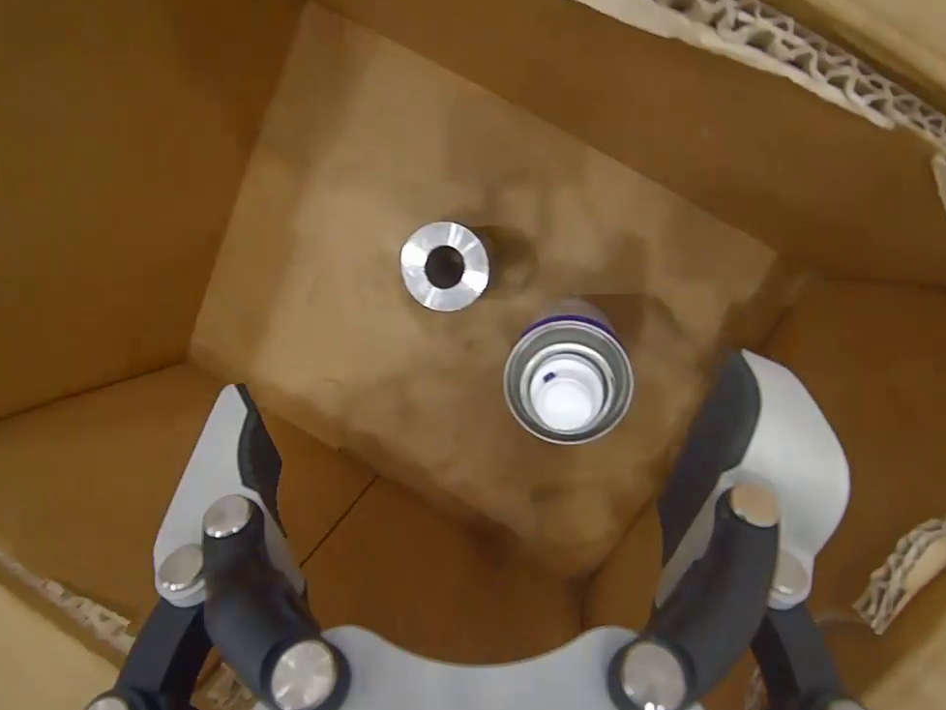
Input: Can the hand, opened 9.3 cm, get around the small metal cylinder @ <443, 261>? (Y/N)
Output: Y
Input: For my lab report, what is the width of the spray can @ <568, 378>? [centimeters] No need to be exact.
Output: 4 cm
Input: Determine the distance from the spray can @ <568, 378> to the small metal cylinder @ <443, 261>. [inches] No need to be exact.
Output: 4 in
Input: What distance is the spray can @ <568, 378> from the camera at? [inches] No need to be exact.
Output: 6 in
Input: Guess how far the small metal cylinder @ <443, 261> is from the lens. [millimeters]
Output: 228 mm
